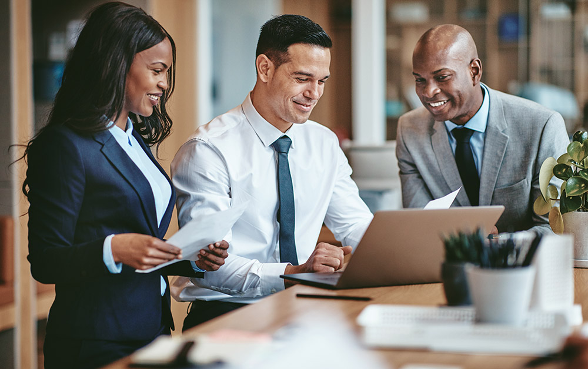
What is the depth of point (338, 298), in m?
2.874
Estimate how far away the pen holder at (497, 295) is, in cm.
251.3
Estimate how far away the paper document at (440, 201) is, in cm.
313.1
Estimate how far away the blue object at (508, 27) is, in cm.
1046.2
